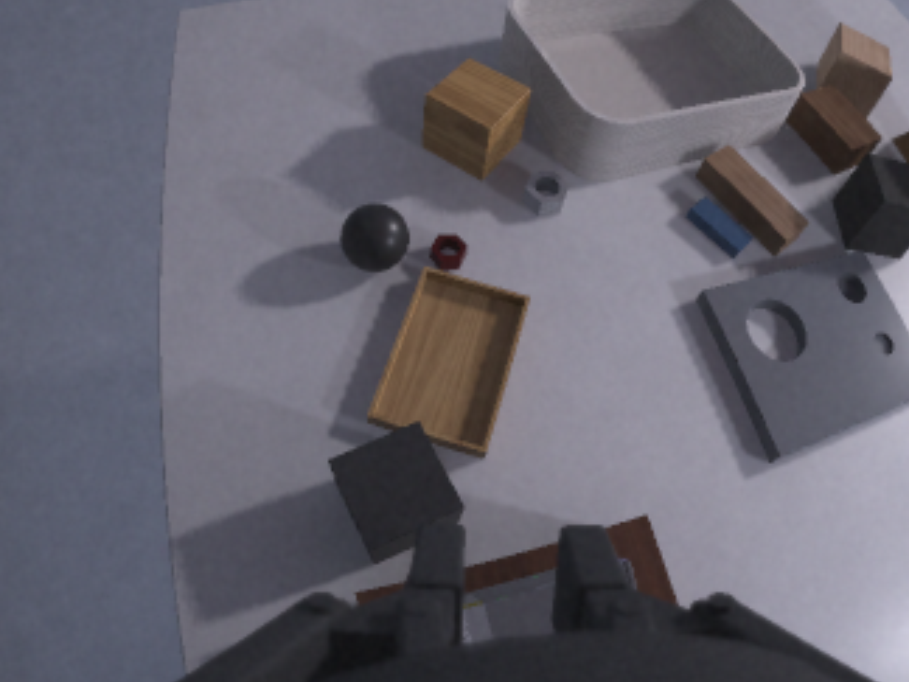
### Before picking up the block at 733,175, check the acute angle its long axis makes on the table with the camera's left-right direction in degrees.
55 deg

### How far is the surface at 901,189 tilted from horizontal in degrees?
1 deg

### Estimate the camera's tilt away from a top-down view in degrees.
27 deg

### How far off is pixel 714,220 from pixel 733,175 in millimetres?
40 mm

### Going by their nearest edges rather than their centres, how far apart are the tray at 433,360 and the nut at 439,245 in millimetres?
7 mm

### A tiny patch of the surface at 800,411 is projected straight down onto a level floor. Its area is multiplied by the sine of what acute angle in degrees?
90 deg

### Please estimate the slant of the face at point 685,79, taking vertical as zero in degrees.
90 deg

